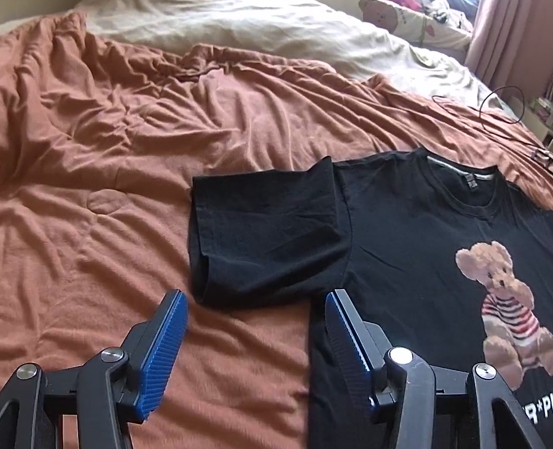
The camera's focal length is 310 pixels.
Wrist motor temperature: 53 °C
Can you tell how far pixel (235, 33) is from the camera in inches? 24.8
Report the depth value at pixel (107, 301). (in inches) 10.3
Say the depth of pixel (435, 174). (in inches) 17.4
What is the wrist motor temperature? 53 °C
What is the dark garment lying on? It is lying on the rust-coloured bedding.
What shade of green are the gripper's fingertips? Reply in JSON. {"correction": "The fingertips are not green", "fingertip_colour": "blue"}
depth from camera for the rust-coloured duvet at pixel (51, 193)
(in inches) 13.4
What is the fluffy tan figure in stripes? It is a teddy bear print.
